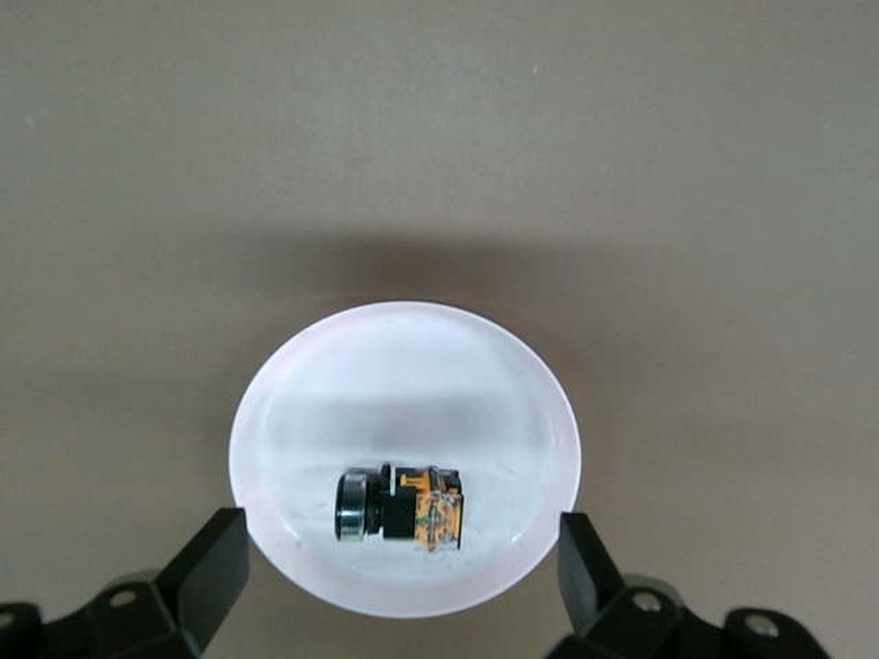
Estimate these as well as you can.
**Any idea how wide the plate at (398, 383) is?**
18.4 cm

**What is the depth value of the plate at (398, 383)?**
28.4 cm

